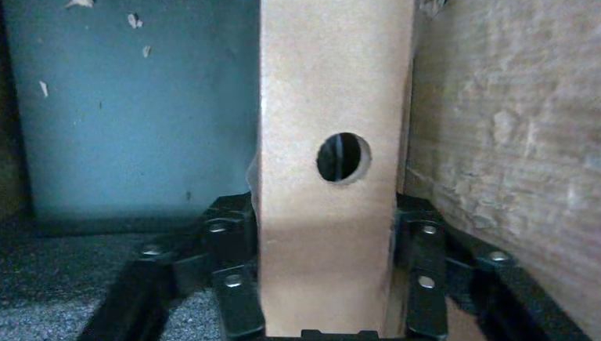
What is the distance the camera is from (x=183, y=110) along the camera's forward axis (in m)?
0.25

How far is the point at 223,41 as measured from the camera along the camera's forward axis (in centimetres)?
24.3

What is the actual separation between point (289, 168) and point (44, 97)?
0.683 ft

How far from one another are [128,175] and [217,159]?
6.5cm

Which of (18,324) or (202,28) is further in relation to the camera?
(202,28)

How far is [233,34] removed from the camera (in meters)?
0.24

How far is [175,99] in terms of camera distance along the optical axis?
0.25m

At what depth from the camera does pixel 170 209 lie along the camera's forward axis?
10.42 inches

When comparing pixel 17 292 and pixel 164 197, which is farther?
pixel 164 197

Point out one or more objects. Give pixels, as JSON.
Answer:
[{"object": "cardboard box", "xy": [329, 101]}, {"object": "carton wall", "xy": [516, 140]}]

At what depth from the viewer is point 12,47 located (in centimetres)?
22.0

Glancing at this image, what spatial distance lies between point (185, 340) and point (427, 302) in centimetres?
14.1

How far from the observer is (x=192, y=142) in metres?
0.26

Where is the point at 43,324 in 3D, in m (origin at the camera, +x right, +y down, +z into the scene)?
(-0.124, 0.074, 0.163)

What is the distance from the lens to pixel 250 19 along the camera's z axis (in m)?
0.24

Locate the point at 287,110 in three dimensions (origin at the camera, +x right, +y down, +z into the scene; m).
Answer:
(-0.004, -0.020, 0.117)

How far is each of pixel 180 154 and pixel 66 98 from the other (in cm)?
8.2

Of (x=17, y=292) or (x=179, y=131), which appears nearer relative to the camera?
(x=17, y=292)
